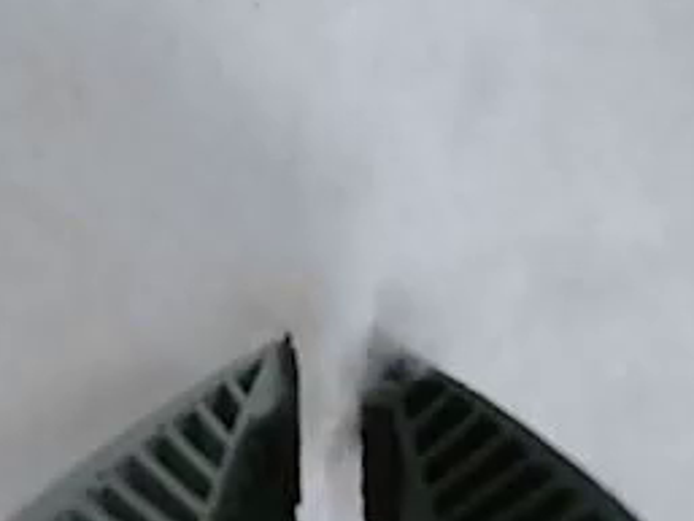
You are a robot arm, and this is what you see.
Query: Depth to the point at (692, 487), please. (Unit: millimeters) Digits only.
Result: 141
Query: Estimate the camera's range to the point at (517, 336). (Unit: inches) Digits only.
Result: 5.5
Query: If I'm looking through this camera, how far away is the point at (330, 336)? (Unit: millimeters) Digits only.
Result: 139
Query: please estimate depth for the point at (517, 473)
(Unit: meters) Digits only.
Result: 0.109
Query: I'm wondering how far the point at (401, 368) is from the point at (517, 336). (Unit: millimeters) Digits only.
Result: 14
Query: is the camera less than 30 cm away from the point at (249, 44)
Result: Yep.
